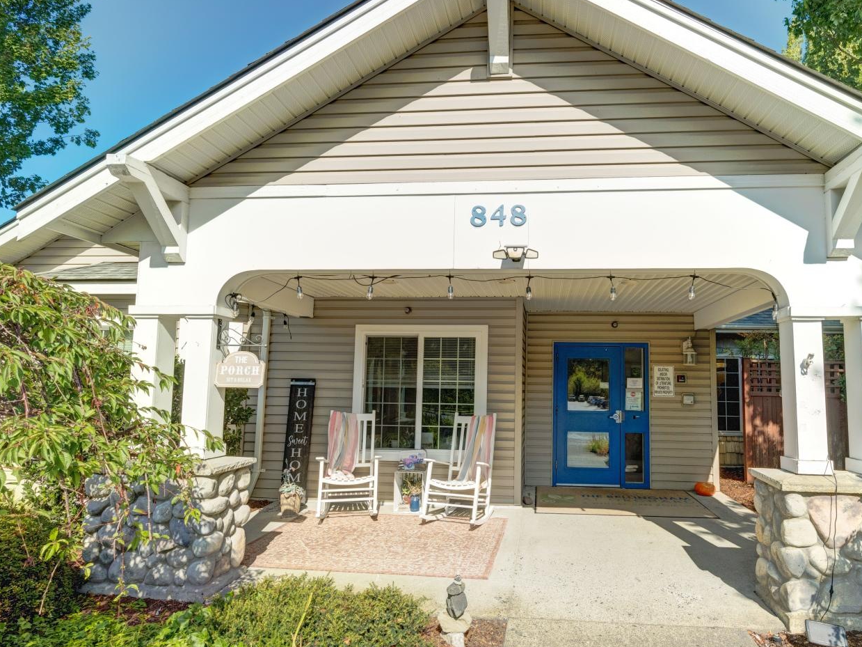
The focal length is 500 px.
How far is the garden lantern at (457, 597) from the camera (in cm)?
302.9
